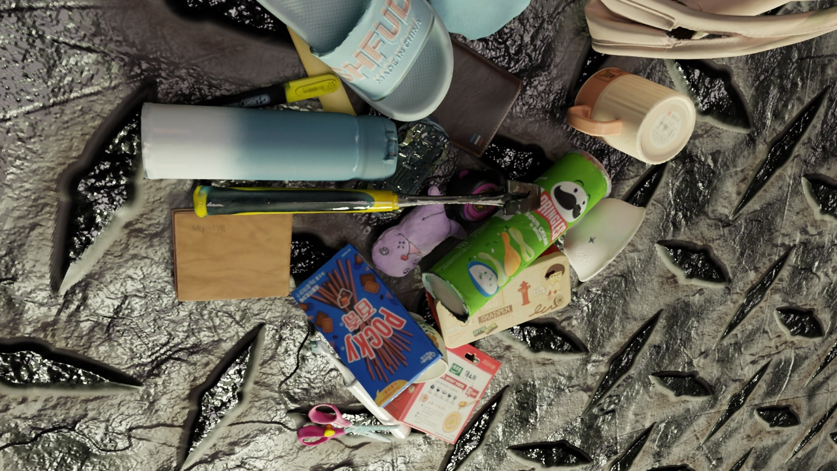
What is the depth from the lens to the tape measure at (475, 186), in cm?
67.6
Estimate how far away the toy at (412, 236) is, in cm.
67.1
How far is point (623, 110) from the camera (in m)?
0.622
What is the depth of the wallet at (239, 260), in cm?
60.5
